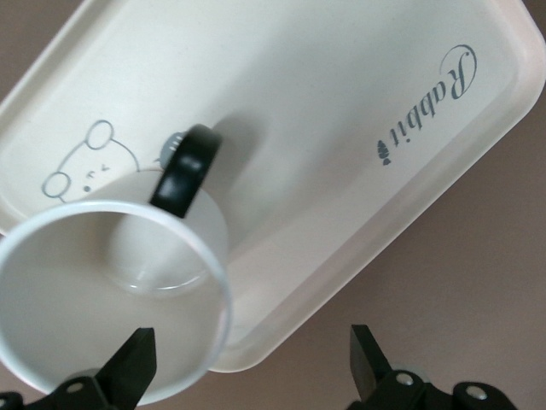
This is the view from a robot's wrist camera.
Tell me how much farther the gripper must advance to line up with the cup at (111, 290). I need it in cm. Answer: approx. 3.5 centimetres
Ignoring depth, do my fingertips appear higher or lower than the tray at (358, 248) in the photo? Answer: lower
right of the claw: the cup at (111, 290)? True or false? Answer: false
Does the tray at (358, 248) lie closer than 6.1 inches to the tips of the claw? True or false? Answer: true
